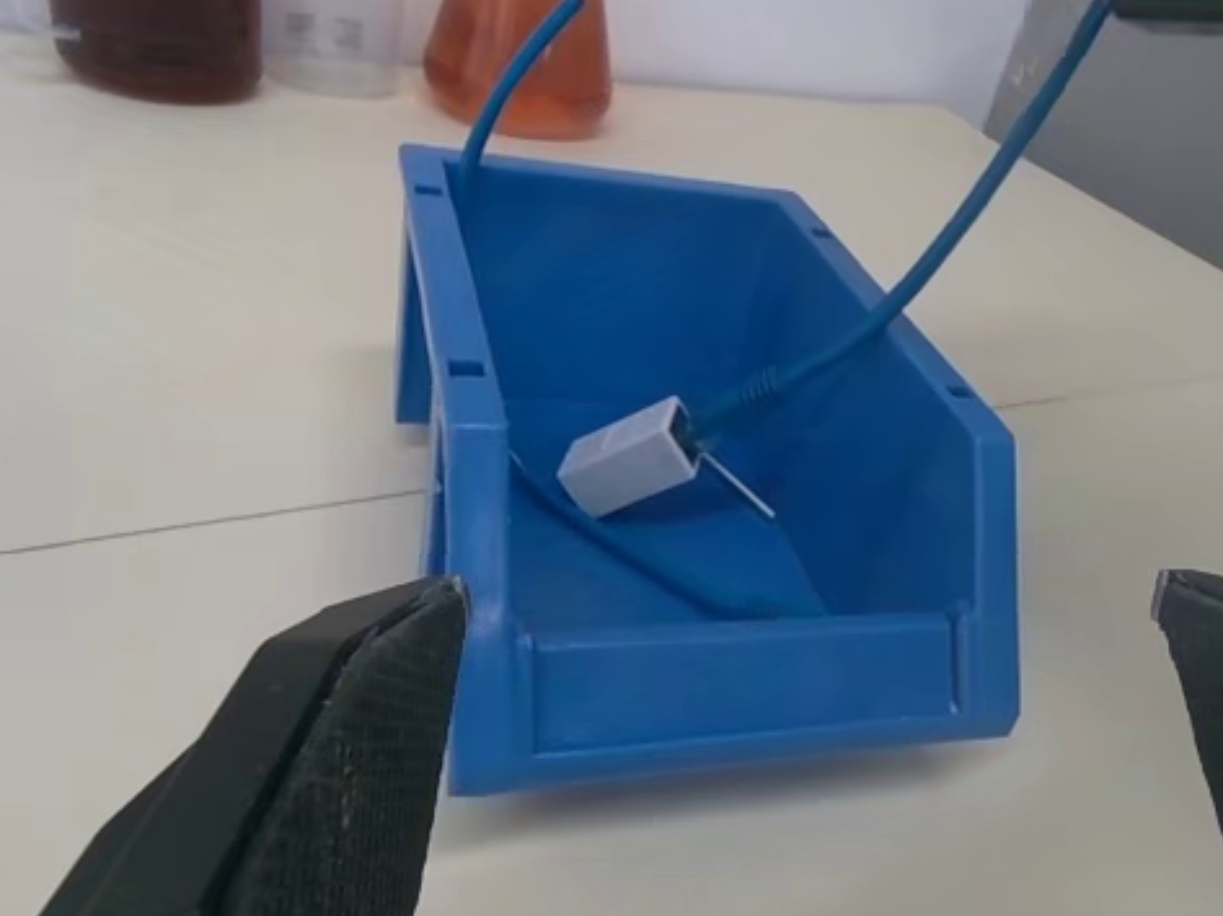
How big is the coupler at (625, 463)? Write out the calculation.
True span ≈ 3.9 cm
Endpoints: (566, 490), (686, 436)
Span in pixels = √((686 - 566)² + (490 - 436)²) = 132 px
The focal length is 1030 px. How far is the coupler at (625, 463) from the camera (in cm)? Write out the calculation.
Distance from the camera = focal length × true span / span in pixels = 1030 × 3.9 / 132 = 30.4 cm
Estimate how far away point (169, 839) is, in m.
0.06
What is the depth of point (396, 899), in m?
0.08
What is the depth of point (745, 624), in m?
0.21
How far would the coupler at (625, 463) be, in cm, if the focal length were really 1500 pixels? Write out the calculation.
Distance from the camera = focal length × true span / span in pixels = 1500 × 3.9 / 132 = 44.3 cm
